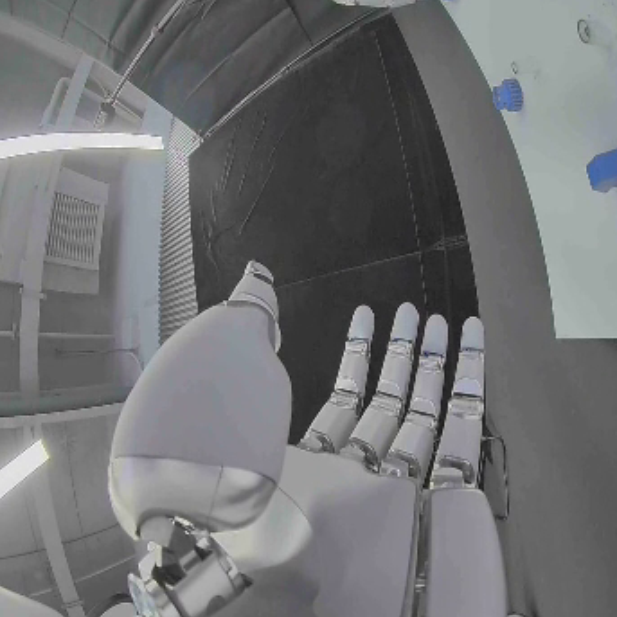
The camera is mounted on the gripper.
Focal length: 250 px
Prompt: Camera-to-point column 107, row 407 range, in meters? No need to be exact. Just the number.
Response: 1.5

Prompt: Camera-to-point column 196, row 254 range, in meters? No need to be exact. Just the number.
Response: 1.4

Prompt: Camera-to-point column 366, row 202 range, in meters? No need to be exact. Just the number.
Response: 0.8

